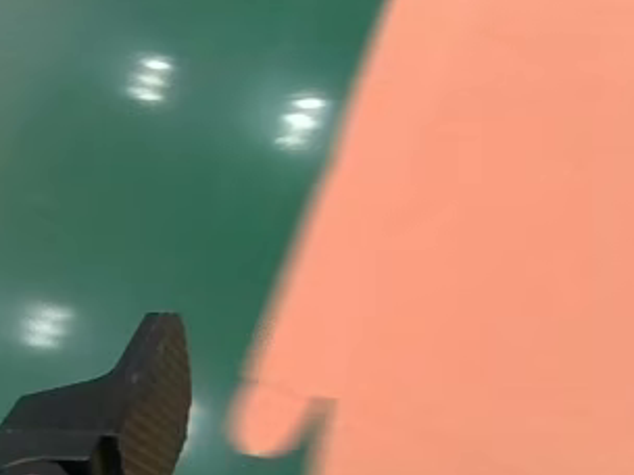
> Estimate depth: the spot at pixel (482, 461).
Depth: 0.365 meters.
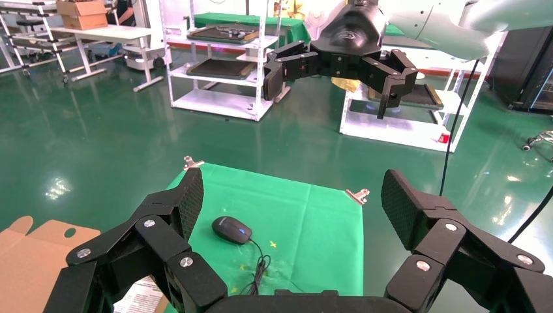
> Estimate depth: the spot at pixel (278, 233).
Depth: 0.761 meters.
